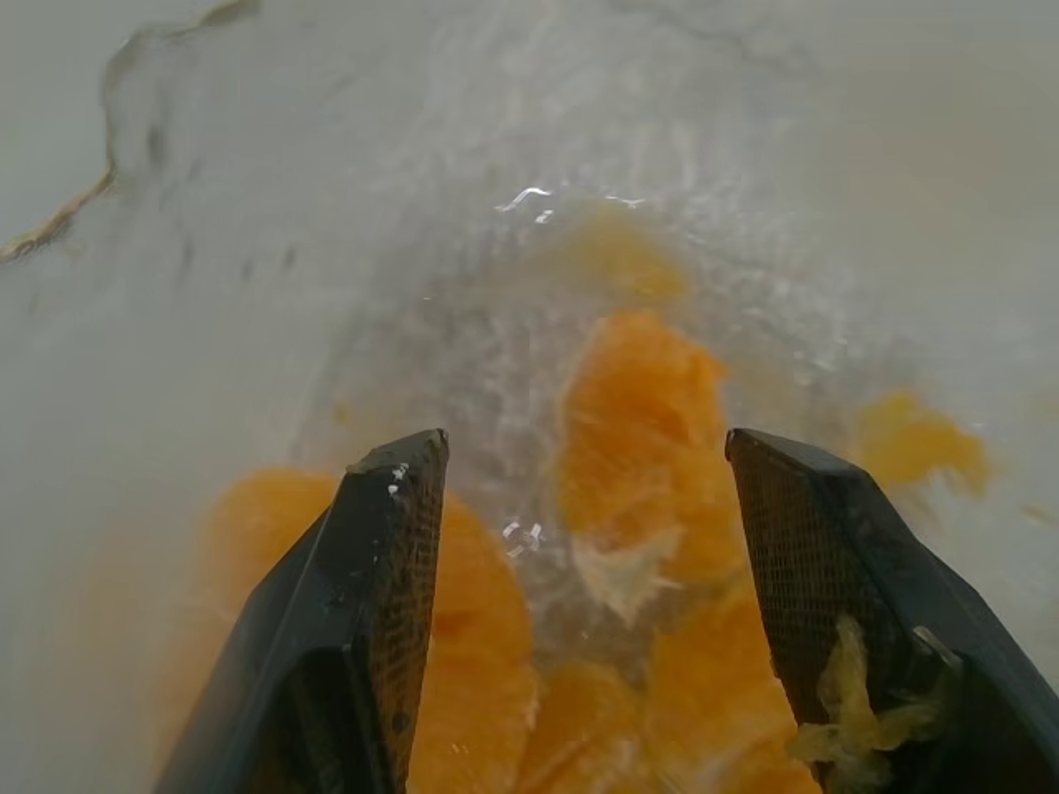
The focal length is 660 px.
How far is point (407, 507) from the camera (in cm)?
7.5
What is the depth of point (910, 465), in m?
0.14
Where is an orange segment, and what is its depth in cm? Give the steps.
Location: (583, 748)
Endpoints: (537, 724), (637, 747)
Span in the image = √((637 − 537)² + (747 − 724)²) = 103 px
Physical span ≈ 1.6 cm
Distance = focal length × physical span / span in the image = 660 × 1.6 / 103 = 10.3 cm
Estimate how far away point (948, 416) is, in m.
0.15
